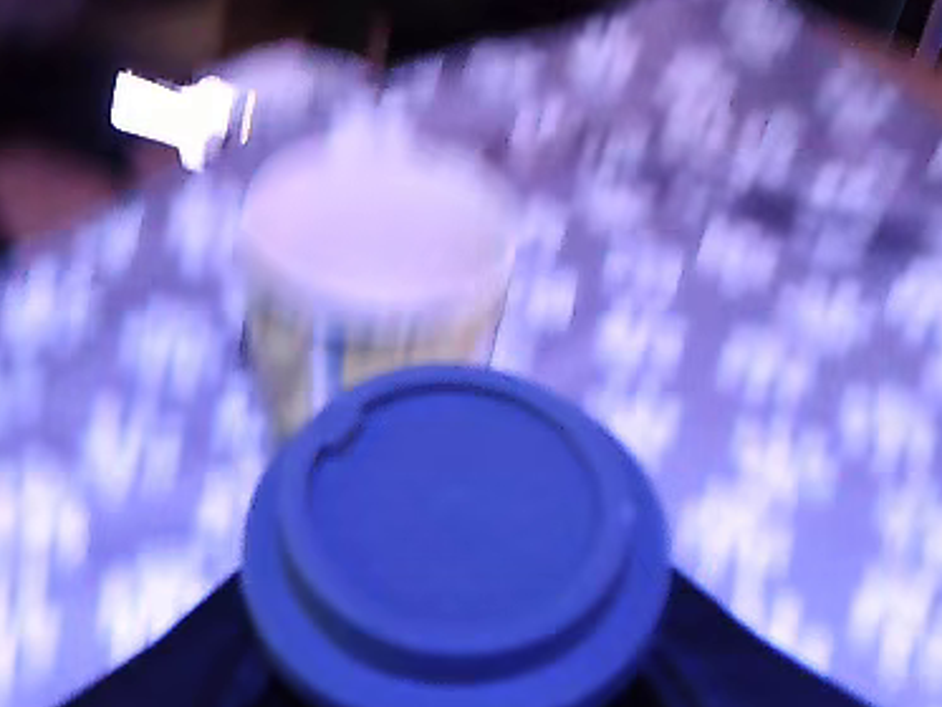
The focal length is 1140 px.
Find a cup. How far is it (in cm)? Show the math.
Location: (458, 541)
Edges: (274, 459), (600, 703)
Size in pixels = √((600 − 274)² + (703 − 459)²) = 407 px
Actual size ≈ 3.3 cm
Depth = focal length × actual size / size in pixels = 1140 × 3.3 / 407 = 9.2 cm
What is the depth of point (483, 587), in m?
0.091
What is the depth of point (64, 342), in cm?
39.1
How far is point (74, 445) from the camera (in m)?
0.358
